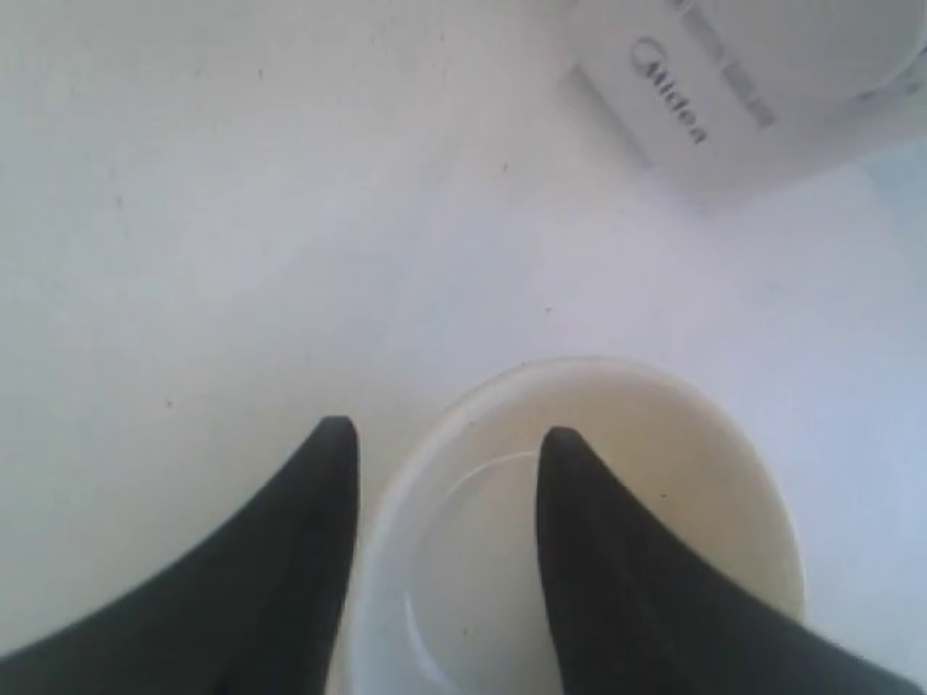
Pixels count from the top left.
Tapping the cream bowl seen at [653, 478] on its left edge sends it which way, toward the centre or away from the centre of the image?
away from the centre

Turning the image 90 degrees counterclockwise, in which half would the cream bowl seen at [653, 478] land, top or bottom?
top

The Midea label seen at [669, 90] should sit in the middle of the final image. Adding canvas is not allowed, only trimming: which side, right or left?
left

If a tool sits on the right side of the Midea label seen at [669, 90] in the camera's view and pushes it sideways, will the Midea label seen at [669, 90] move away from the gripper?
no

